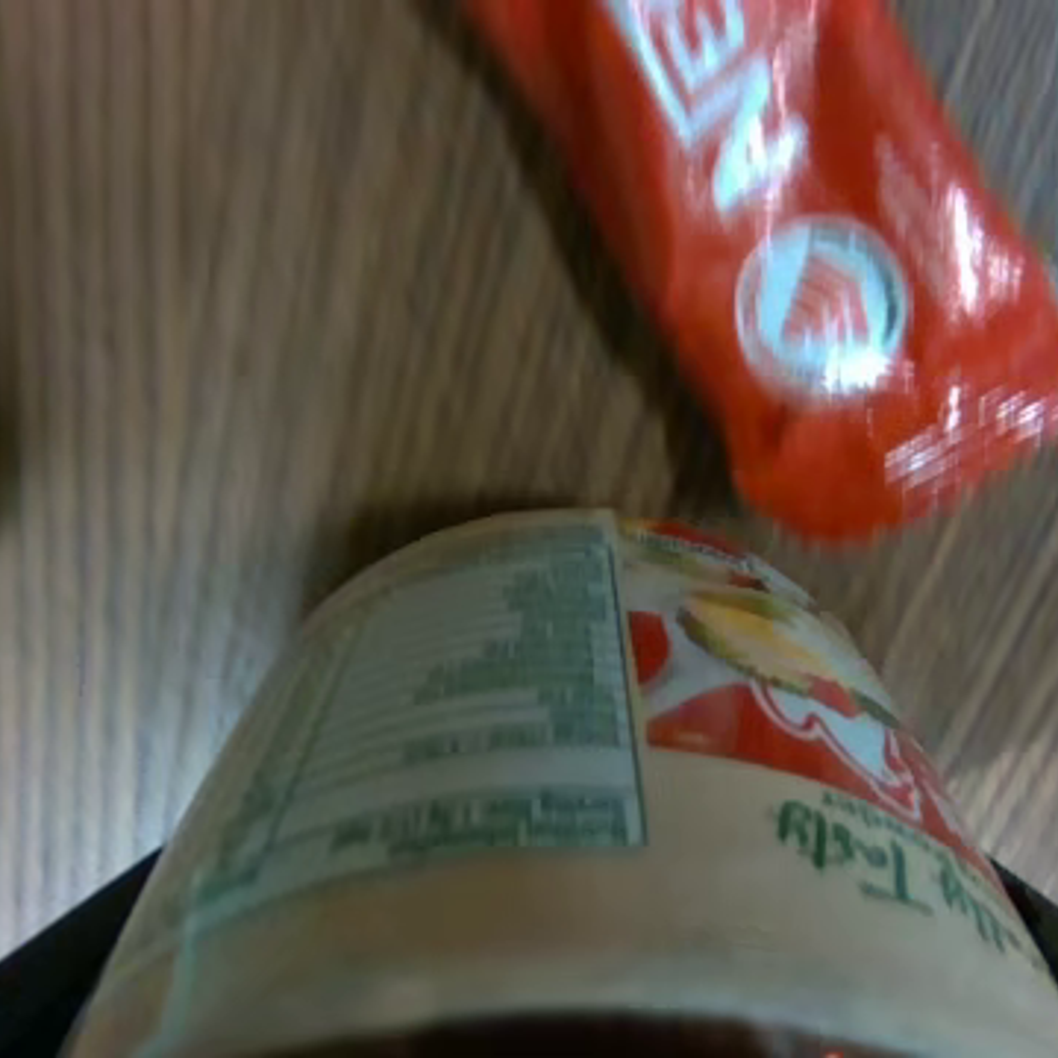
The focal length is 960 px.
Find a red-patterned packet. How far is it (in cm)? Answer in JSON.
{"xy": [830, 263], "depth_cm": 8.0}
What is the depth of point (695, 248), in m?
0.08
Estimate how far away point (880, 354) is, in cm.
8.3
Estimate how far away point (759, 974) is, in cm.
5.2
